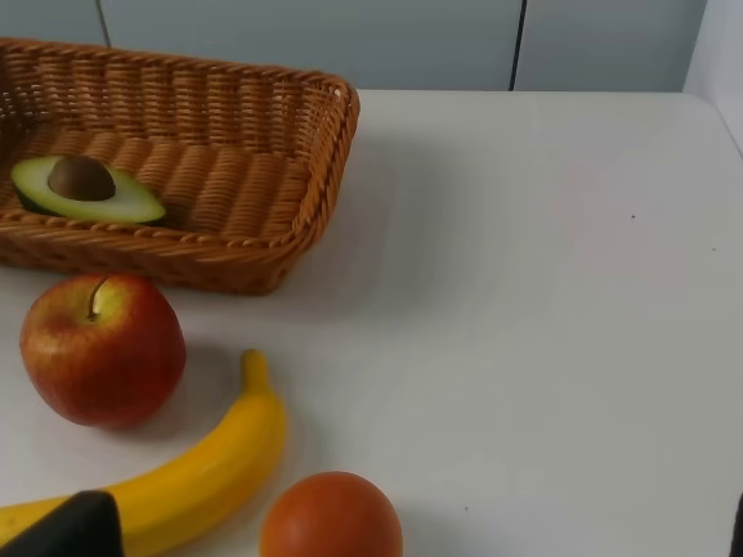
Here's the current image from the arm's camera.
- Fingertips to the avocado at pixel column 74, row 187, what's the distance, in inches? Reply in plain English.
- The avocado at pixel column 74, row 187 lies roughly 16.5in from the fingertips.
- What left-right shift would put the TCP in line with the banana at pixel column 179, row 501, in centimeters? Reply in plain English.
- The left/right displacement of the banana at pixel column 179, row 501 relative to the tool tip is 10.6cm left.
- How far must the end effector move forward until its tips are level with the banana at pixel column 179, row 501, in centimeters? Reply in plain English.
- Counting only the direction the gripper points, the banana at pixel column 179, row 501 is ahead of the jaw tips by 20.4cm.
